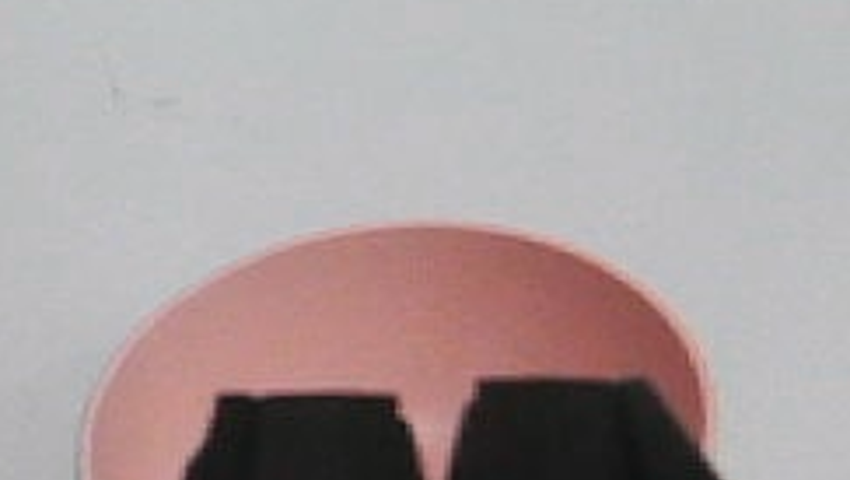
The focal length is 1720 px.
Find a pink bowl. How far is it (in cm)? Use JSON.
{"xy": [397, 359], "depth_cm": 43.1}
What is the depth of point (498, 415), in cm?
11.4
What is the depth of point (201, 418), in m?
0.403
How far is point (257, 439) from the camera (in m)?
0.109
